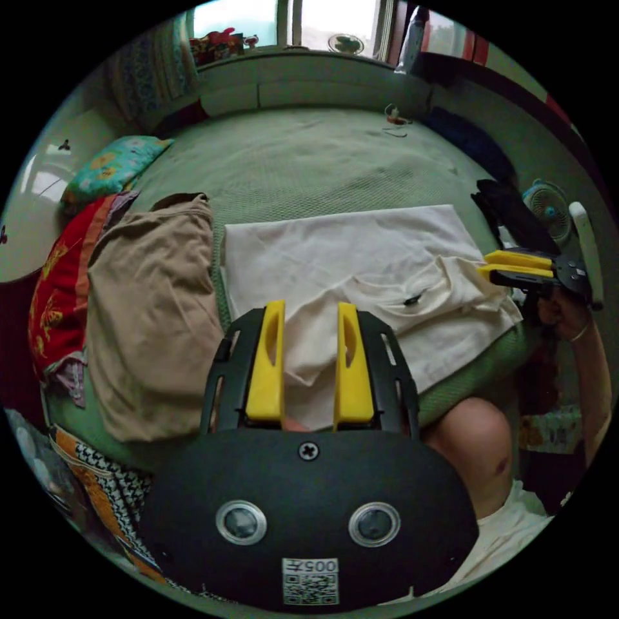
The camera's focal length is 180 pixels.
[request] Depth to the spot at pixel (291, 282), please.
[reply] The camera is 24.9 centimetres from the spot at pixel (291, 282).
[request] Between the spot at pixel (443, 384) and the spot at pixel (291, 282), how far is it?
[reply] Just about 28.3 centimetres.
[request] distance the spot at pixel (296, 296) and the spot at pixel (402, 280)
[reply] ~17.5 centimetres
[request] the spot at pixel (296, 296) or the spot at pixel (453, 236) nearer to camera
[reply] The spot at pixel (296, 296).
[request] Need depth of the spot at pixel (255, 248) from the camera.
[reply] About 24.3 centimetres.
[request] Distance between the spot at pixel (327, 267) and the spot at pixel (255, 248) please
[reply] It's about 11.0 centimetres.
